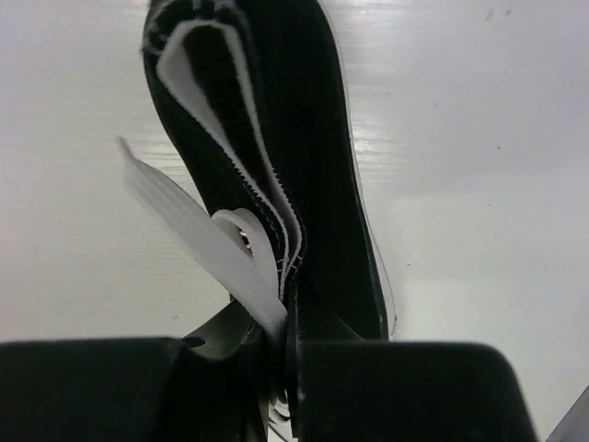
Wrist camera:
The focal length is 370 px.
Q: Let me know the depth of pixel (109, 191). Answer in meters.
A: about 0.161 meters
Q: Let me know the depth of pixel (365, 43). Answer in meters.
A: about 0.131 meters
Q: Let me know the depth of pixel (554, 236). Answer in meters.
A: about 0.187 meters
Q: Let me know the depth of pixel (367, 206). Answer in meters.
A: about 0.172 meters
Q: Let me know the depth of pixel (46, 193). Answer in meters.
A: about 0.161 meters
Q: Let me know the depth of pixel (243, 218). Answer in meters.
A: about 0.117 meters
